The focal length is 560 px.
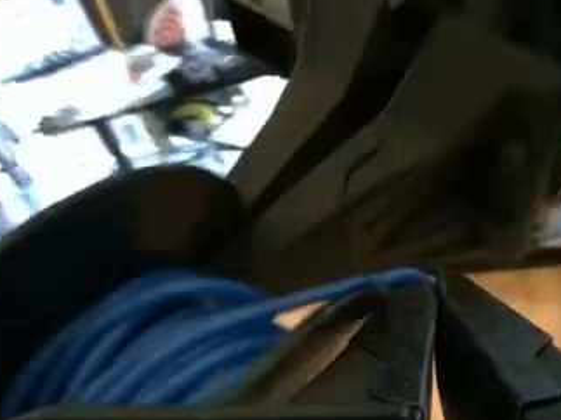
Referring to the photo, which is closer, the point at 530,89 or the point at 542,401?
the point at 542,401

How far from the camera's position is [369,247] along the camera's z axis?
124 millimetres

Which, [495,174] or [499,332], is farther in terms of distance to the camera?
[495,174]

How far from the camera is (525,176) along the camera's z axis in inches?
4.58

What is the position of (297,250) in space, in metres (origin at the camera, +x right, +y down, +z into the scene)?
(0.004, 0.008, 0.118)

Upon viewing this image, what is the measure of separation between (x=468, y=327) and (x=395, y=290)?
0.059 ft

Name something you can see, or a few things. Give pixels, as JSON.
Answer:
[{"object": "blue cord", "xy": [360, 288]}, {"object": "coil", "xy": [155, 335]}]

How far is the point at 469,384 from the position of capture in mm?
72

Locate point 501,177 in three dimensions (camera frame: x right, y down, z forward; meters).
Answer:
(0.049, -0.007, 0.120)

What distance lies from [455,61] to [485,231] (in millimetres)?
42

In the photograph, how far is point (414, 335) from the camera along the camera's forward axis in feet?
0.240

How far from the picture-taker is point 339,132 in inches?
4.76

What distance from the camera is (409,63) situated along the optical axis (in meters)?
0.123

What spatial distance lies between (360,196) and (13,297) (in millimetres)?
66

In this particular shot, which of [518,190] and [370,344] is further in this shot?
[518,190]

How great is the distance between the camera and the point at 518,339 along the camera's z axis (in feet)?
0.231

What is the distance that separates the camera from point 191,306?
10.9 cm
